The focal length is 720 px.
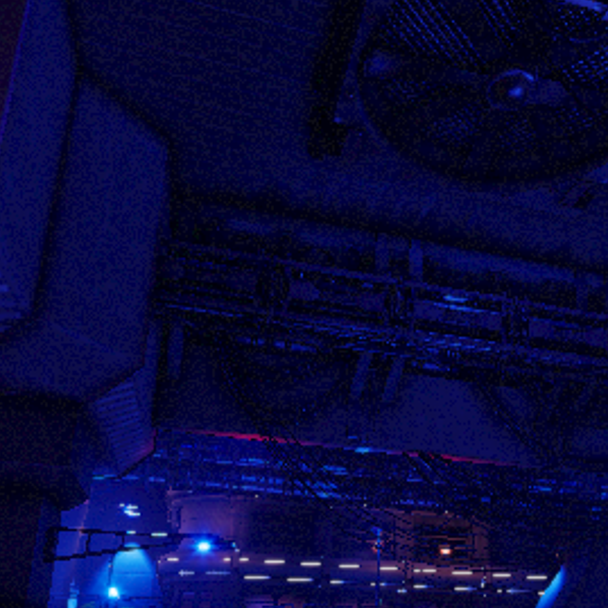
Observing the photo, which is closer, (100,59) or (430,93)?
(430,93)

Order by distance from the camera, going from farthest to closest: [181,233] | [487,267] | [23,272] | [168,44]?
[487,267]
[181,233]
[168,44]
[23,272]

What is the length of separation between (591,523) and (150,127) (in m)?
28.4

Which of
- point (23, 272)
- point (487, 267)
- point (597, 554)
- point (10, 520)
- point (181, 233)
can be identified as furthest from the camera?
point (597, 554)

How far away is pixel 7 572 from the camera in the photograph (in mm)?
11832

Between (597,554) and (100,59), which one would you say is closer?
(100,59)

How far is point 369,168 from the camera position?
43.2 ft

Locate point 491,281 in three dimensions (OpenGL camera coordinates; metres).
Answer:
(4.69, 0.46, -17.81)

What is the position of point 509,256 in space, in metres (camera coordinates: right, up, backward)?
(4.99, 1.04, -17.34)

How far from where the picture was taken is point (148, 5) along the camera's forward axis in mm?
12458

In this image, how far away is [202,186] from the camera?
1628 cm

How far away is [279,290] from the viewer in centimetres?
1452

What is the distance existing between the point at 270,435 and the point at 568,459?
7.78 m

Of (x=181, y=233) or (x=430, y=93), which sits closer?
(x=430, y=93)

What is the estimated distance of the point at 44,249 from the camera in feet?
39.8

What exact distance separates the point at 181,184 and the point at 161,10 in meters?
4.29

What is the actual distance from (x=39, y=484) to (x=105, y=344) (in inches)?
102

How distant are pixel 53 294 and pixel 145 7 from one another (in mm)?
4529

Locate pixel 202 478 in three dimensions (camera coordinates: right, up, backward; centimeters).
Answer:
(-429, -774, -3149)

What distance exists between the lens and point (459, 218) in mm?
16229

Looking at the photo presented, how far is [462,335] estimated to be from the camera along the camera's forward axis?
15.1 metres

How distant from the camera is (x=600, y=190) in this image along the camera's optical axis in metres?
14.9

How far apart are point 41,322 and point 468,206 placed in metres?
8.82
